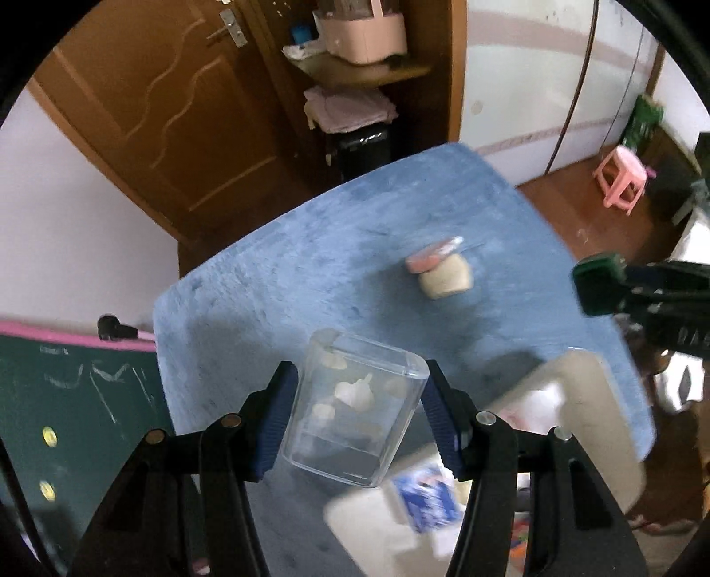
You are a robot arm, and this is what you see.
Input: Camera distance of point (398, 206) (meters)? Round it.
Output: The camera is 0.37 m from point (398, 206).
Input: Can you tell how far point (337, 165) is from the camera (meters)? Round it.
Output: 0.97 m or so.
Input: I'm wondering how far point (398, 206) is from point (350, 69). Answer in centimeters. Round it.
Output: 49 cm or so.
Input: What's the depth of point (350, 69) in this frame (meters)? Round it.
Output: 0.52 m from the camera.
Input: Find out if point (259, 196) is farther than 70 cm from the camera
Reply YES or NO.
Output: YES
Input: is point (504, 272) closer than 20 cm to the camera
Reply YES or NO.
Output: NO
